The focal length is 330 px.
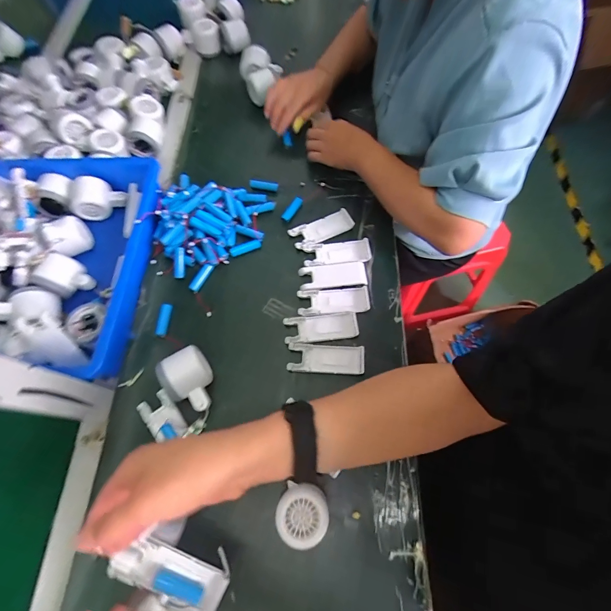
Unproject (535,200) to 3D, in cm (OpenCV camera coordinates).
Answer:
(108.0, -49.2, 157.0)

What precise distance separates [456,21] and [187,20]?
74.9 cm

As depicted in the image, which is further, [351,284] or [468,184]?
[351,284]

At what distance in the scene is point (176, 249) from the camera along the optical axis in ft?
1.75

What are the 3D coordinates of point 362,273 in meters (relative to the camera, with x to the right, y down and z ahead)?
(0.090, -0.050, 0.526)

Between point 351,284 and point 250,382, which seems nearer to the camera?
point 250,382

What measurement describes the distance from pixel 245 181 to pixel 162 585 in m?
0.59

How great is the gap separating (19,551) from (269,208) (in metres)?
0.89

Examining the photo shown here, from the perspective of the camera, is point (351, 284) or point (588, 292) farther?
point (351, 284)

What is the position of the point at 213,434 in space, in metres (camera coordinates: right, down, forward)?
(-0.075, 0.105, 0.272)

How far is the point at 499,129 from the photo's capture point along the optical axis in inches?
15.40

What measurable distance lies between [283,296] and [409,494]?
1.045 feet

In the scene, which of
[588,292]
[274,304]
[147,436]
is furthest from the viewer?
[274,304]

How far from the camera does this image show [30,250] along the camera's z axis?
0.49 meters

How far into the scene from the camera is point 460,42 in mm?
431

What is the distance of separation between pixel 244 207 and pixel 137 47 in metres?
0.53

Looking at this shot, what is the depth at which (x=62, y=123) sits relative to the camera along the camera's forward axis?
0.64m

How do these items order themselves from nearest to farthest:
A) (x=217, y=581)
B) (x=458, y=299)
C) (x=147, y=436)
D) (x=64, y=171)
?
(x=217, y=581) → (x=147, y=436) → (x=64, y=171) → (x=458, y=299)

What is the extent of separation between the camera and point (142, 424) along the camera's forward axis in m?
0.44

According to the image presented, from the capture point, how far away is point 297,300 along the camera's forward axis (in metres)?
0.52

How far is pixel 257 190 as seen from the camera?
1.968ft

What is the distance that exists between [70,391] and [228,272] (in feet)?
0.88

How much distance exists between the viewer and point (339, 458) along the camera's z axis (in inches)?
12.17
